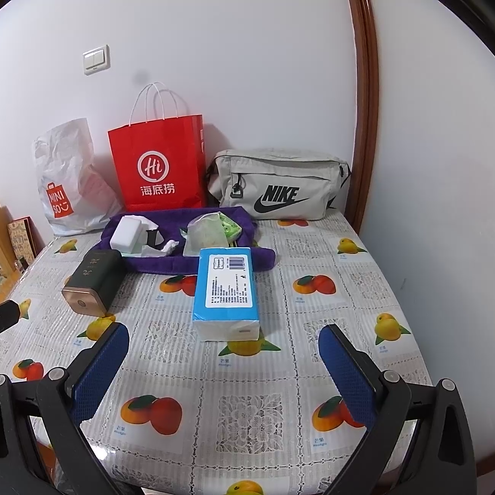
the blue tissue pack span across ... 3 inches
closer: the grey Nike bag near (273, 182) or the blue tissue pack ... The blue tissue pack
